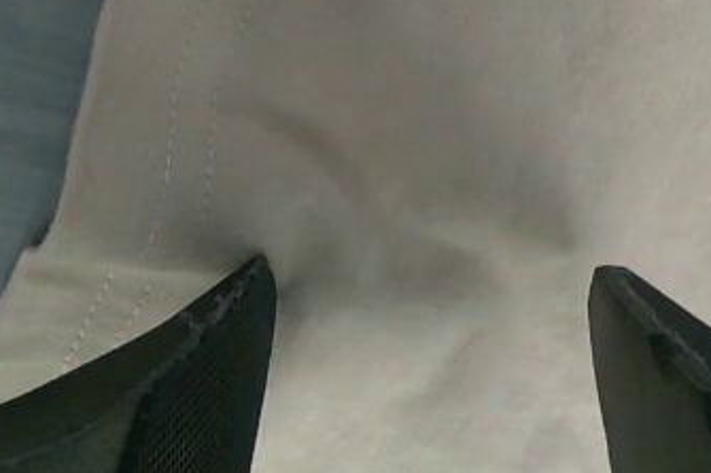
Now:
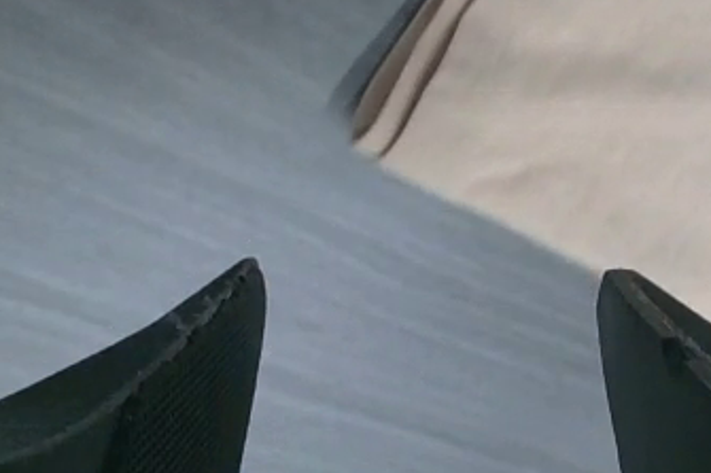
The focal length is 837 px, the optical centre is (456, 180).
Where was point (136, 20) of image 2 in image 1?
out of view
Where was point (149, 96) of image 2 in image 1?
out of view
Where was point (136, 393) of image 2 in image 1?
on the gripper
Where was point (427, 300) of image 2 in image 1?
out of view
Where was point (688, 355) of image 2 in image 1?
on the gripper
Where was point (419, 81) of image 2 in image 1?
out of view
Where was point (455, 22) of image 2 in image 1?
out of view
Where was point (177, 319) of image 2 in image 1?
on the gripper
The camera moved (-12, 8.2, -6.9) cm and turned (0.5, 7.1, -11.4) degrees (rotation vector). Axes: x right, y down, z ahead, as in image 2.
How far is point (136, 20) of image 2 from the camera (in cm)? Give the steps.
In image 1: out of view, so can't triangulate
Depth ≈ 18.2 cm
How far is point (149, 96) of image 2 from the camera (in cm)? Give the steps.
In image 1: out of view, so can't triangulate
Depth ≈ 19.1 cm
